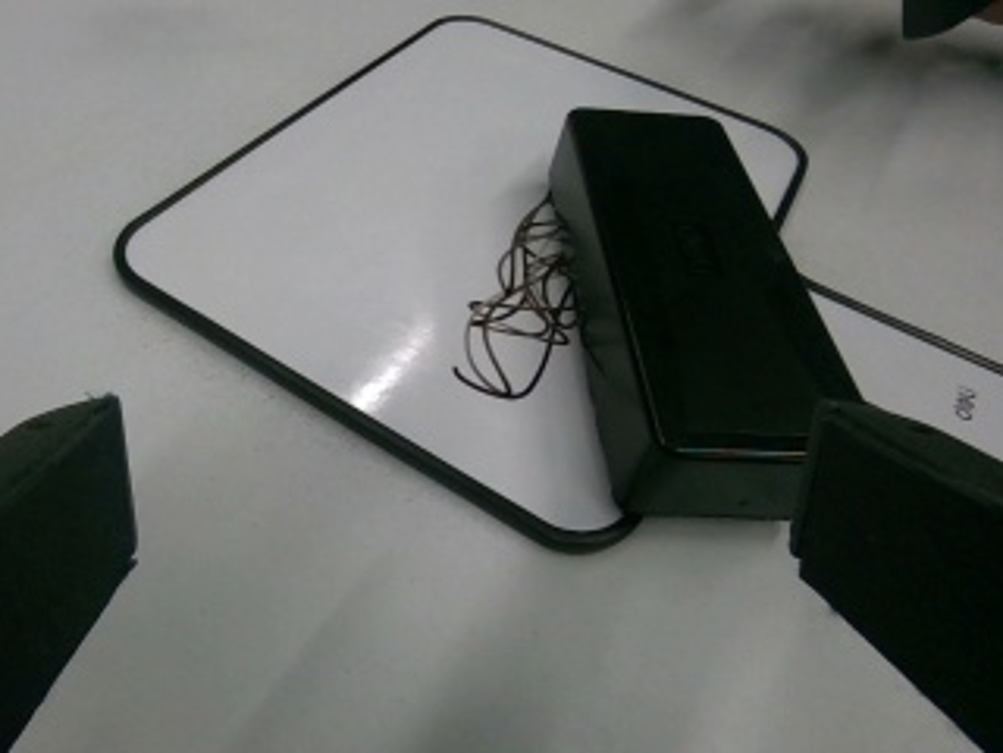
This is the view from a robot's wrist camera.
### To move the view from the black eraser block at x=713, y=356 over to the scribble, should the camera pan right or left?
left

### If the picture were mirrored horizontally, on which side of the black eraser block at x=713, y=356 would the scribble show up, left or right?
right

